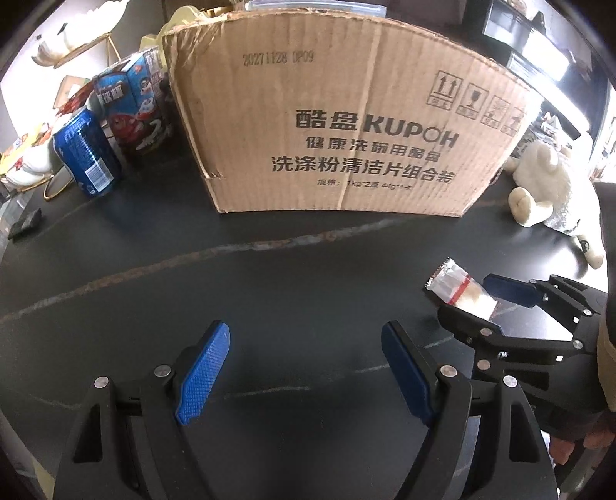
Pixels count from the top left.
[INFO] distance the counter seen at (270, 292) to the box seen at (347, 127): 0.12 metres
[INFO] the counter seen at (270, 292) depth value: 0.16 metres
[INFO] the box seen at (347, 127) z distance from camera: 0.12 metres
